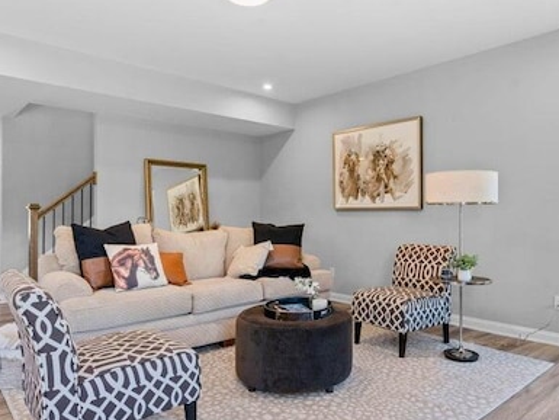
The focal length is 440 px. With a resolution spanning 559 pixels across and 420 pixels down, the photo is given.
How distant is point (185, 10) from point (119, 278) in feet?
7.11

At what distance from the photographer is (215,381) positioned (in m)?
2.98

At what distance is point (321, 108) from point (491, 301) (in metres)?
3.21

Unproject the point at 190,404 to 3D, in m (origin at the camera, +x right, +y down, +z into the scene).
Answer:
(-0.44, 0.98, 2.21)

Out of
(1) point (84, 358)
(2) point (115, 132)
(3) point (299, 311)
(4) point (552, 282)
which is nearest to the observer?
(1) point (84, 358)

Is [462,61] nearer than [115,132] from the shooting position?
Yes

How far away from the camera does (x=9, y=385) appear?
9.76 feet

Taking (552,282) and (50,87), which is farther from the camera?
(50,87)

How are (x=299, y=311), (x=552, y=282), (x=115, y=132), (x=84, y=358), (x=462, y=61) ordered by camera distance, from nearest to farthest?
(x=84, y=358)
(x=299, y=311)
(x=552, y=282)
(x=462, y=61)
(x=115, y=132)

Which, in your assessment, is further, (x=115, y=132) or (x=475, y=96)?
(x=115, y=132)

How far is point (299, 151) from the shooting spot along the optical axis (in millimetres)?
6164

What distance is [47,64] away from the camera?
13.6ft

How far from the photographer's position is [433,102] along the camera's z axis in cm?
454

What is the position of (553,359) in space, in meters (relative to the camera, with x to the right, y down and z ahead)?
(2.14, 1.17, 3.20)

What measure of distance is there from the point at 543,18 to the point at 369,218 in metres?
2.66

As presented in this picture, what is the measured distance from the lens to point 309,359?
2.65 metres

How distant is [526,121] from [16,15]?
4.30m

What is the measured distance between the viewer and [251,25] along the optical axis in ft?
12.1

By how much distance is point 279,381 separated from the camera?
2.66 meters

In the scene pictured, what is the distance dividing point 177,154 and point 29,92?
6.51ft

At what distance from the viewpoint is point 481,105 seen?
13.6ft

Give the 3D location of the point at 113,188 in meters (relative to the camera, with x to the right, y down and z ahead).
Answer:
(-2.04, -0.26, 5.63)

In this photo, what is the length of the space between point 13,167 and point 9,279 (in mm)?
4655
